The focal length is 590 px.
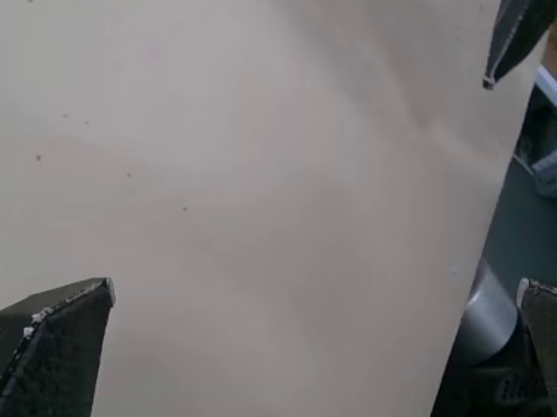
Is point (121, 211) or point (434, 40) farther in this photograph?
point (434, 40)

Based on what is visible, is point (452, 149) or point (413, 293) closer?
point (413, 293)

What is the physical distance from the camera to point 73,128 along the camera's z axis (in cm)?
13.0

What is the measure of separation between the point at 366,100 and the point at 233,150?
0.061 meters

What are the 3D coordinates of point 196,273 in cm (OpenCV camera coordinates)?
(-1.8, 1.5, 13.1)

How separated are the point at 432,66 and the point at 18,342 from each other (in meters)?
0.199

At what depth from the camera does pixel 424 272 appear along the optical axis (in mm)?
176

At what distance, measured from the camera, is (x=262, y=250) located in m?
0.145

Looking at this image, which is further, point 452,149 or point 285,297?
point 452,149

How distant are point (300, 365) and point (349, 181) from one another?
0.060 meters

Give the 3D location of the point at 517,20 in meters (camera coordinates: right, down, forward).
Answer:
(0.075, -0.059, 0.191)

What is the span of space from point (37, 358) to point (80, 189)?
62mm

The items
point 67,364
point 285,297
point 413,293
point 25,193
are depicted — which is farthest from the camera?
point 413,293

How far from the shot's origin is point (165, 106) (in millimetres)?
148

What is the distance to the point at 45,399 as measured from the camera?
0.070m

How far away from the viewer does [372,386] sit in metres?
0.146

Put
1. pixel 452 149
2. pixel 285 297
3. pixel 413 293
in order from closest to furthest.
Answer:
1. pixel 285 297
2. pixel 413 293
3. pixel 452 149

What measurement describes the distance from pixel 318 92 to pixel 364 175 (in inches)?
1.15

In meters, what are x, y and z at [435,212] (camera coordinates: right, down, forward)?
(0.051, 0.002, 0.191)

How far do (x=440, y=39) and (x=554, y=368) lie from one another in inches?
7.12

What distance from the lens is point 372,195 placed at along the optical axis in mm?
177

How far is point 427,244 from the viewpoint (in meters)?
0.182

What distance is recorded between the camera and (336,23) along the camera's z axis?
8.08 inches
